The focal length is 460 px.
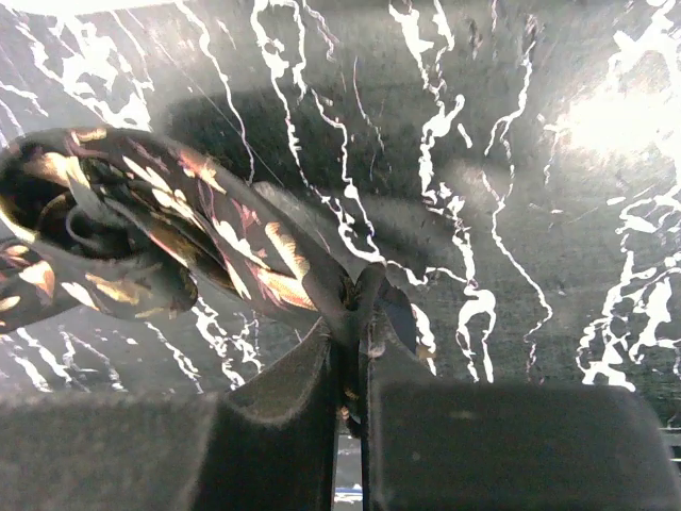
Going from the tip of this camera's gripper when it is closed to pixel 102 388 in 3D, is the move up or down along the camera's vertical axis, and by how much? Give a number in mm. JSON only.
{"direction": "down", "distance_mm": 91}

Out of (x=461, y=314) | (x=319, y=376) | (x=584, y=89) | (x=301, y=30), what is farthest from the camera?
(x=461, y=314)

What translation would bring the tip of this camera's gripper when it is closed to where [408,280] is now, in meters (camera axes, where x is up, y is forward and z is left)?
(0.005, 0.103, -0.033)

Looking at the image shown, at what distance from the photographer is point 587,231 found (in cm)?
20.8

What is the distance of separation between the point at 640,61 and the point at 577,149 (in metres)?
0.040

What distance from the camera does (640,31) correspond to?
0.545 ft

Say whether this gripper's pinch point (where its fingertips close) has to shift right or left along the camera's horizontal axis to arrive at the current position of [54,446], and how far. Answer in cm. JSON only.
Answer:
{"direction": "left", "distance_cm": 2.4}

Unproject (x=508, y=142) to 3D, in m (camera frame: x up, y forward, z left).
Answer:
(0.051, 0.201, -0.075)

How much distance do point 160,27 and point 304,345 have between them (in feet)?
0.628

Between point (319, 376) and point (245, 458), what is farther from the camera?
point (319, 376)

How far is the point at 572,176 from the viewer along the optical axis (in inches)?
7.83

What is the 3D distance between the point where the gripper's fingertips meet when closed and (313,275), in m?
0.018

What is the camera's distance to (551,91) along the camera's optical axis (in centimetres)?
18.5

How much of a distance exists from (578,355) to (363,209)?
0.142 meters

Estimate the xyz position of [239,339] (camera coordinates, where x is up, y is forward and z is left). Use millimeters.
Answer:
(-56, 316, 67)

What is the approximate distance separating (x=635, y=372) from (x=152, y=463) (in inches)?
10.73

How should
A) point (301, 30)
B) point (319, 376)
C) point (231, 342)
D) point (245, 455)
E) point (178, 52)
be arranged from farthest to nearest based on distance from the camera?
point (231, 342), point (178, 52), point (301, 30), point (319, 376), point (245, 455)

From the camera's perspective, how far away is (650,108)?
0.176m

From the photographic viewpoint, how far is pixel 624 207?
7.80 inches

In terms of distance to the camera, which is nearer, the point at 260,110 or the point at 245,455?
the point at 245,455

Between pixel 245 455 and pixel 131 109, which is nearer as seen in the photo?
pixel 245 455

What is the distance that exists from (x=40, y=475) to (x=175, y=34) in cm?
23.4

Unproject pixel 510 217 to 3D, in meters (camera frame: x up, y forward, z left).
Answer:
(0.018, 0.217, -0.082)

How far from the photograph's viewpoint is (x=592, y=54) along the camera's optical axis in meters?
0.174

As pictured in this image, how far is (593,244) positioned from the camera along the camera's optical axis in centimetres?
21.1

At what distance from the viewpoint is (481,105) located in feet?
0.647

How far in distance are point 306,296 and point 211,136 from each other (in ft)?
0.426
